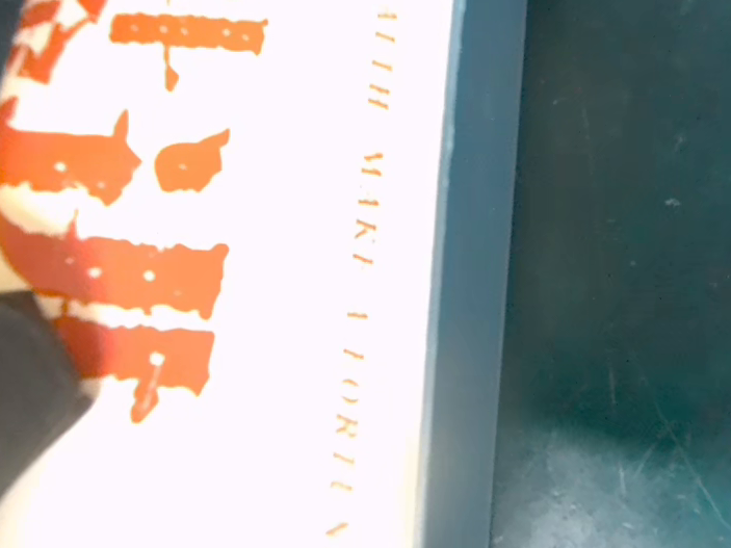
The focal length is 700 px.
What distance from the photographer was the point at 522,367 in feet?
0.474

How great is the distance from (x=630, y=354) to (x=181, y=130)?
0.094 meters

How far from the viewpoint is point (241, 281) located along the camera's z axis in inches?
3.73

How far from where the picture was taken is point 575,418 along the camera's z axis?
0.466 feet

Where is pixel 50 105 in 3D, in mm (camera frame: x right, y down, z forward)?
(-47, -24, 107)

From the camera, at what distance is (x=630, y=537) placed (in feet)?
0.462

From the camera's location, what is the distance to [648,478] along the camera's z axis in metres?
0.139

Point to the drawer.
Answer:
(489, 161)

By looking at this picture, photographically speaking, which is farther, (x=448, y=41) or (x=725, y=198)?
(x=725, y=198)

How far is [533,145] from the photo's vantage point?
0.462 feet

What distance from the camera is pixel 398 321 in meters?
0.089

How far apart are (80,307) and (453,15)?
0.211 ft

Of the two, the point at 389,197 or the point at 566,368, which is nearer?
the point at 389,197

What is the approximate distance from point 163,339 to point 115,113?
32 mm

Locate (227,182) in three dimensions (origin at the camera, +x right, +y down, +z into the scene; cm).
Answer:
(-1.9, -1.2, 9.6)

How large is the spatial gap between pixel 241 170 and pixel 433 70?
1.13 inches

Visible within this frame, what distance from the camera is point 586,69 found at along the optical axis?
0.137 m
